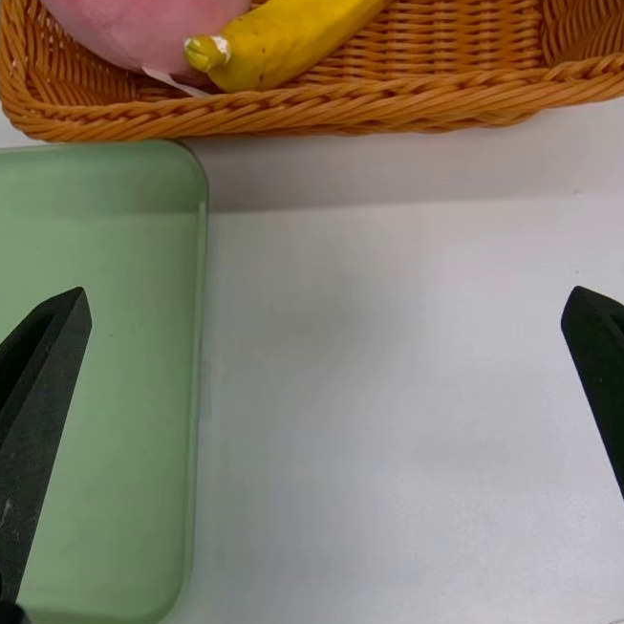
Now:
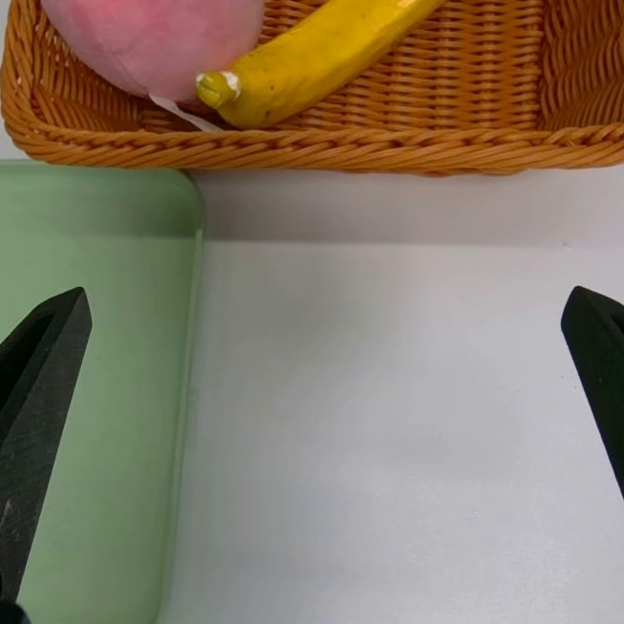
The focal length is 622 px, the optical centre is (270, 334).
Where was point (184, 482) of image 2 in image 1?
[202, 454]
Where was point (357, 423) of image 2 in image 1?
[371, 387]
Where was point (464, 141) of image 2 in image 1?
[458, 85]
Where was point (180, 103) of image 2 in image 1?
[174, 75]
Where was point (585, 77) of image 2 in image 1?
[586, 16]
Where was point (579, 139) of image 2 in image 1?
[578, 74]
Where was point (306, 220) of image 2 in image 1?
[309, 186]
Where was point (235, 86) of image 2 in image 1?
[225, 49]
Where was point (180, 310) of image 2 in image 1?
[188, 284]
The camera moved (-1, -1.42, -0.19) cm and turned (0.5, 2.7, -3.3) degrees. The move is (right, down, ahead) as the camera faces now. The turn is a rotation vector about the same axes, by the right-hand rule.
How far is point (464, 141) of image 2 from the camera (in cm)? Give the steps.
Same point in image 1: (458, 85)
Lens distortion: small
With the camera's turn undone = (458, 85) rotated by (-0.5, -2.7, 3.3) degrees = (439, 105)
Disparity in y = 105 - 141 = -36 px
Pixels from centre = 105 - 334 = -229 px
Depth = (focal length * move down - pixels from centre * move ahead) / disparity = (622 * (-1.42) - (-229) * (-0.19)) / (-36) = (-883.24 - 43.51) / (-36) = -926.75 / (-36) = 25.7 cm
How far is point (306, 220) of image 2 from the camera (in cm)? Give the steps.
Same point in image 1: (309, 186)
Lens distortion: small
With the camera's turn undone = (309, 186) rotated by (-0.5, -2.7, 3.3) degrees = (288, 194)
Disparity in y = 194 - 220 = -26 px
Pixels from centre = 194 - 334 = -140 px
Depth = (focal length * move down - pixels from centre * move ahead) / disparity = (622 * (-1.42) - (-140) * (-0.19)) / (-26) = (-883.24 - 26.6) / (-26) = -909.84 / (-26) = 35.0 cm
